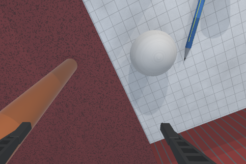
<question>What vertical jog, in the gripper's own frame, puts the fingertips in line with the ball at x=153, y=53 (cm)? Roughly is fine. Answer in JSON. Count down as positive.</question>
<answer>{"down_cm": -5}</answer>
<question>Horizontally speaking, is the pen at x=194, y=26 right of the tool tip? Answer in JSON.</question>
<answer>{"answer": true}</answer>
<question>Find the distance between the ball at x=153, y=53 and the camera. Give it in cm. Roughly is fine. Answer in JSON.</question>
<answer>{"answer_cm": 19}</answer>
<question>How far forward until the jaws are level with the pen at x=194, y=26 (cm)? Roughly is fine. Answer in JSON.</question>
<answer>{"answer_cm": 12}</answer>
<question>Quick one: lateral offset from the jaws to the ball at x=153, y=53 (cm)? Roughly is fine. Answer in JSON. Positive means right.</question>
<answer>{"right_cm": 6}</answer>
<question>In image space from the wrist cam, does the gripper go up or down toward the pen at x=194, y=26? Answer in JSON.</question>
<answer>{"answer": "up"}</answer>
